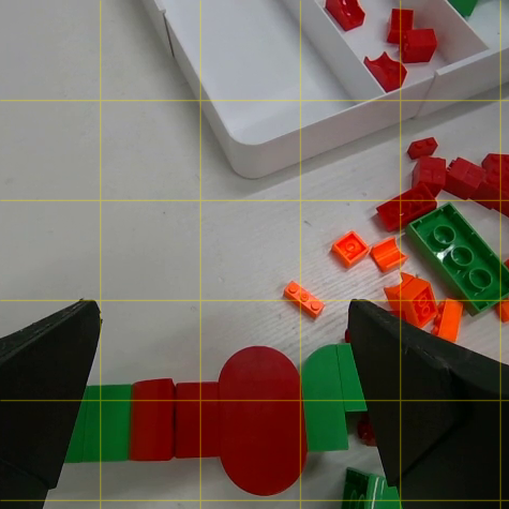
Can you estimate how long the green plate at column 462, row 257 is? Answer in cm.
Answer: Approx. 6.3 cm
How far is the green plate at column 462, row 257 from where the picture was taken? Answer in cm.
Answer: Approx. 24.7 cm
